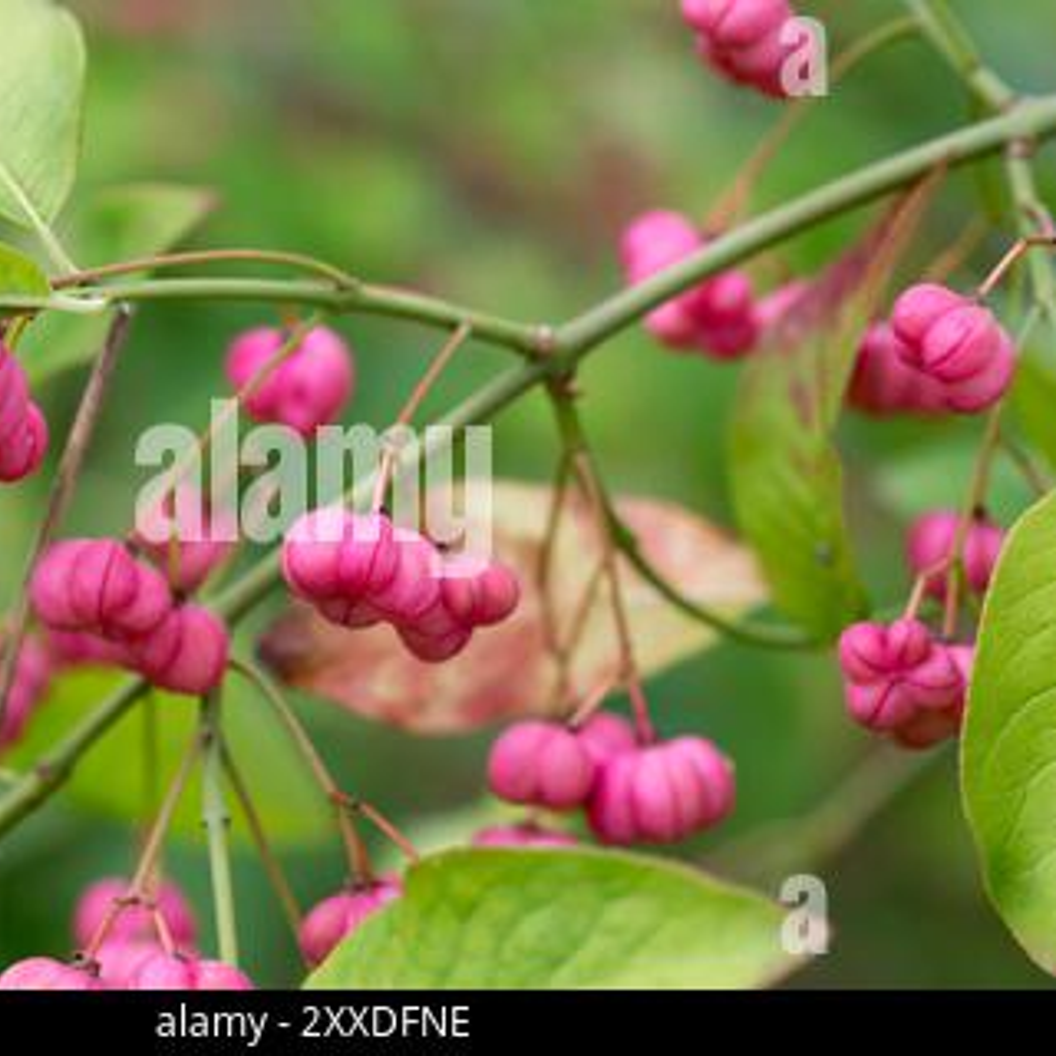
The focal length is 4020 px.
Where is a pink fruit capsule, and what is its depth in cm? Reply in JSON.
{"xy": [661, 793], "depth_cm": 35.2}
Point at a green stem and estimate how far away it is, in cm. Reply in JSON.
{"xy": [219, 829], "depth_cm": 33.2}
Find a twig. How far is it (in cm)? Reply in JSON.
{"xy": [28, 612], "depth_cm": 35.1}
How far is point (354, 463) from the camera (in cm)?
36.0
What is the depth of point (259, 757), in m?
0.430
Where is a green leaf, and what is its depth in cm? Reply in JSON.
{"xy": [562, 928], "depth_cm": 29.2}
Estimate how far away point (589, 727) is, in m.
0.364
